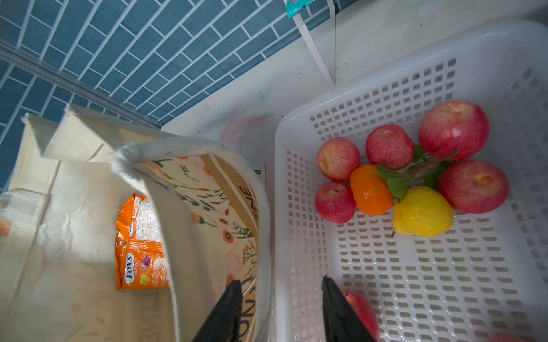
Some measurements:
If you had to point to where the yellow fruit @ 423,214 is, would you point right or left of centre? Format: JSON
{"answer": "right"}
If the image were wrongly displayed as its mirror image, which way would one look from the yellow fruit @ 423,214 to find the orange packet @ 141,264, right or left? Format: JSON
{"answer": "right"}
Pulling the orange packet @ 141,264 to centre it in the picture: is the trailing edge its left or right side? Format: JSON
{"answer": "left"}
